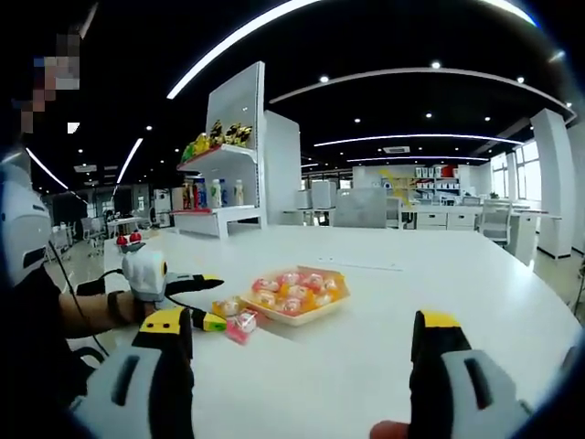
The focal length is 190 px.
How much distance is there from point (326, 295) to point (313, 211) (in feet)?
8.467

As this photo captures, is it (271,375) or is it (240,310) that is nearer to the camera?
(271,375)

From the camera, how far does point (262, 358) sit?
20.8 centimetres

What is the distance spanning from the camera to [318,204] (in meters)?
2.743

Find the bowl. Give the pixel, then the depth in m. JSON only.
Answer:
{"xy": [309, 318], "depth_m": 0.273}

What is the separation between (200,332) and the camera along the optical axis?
25.0 centimetres

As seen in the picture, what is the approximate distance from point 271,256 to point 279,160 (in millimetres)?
2782

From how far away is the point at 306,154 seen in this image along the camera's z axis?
5.356m

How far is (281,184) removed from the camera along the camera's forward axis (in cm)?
323.1

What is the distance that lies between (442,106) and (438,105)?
11.7 centimetres

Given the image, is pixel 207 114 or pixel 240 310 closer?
pixel 240 310

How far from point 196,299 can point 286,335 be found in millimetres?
233

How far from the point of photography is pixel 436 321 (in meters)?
0.070

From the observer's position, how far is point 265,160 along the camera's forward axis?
289.9 centimetres

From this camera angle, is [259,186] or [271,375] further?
[259,186]

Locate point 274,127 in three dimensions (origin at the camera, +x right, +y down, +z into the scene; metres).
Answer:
(-0.453, -1.637, 3.093)

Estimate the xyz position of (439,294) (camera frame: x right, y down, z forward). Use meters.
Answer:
(0.293, 0.155, 0.309)

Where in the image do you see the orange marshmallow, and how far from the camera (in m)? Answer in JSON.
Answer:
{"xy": [228, 307], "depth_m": 0.304}

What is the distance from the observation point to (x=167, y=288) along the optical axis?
0.280 m
